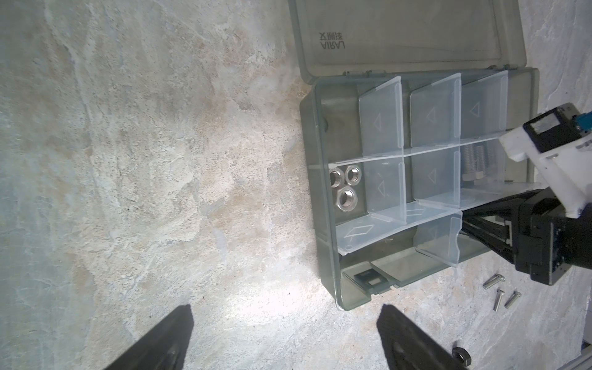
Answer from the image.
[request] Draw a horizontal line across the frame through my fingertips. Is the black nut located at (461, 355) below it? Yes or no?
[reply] Yes
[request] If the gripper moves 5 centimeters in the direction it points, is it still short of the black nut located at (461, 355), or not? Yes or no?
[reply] Yes
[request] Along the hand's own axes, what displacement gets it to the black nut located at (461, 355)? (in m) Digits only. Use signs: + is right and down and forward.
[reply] 0.281, 0.270, 0.122
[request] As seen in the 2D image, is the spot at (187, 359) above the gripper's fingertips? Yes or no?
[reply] No
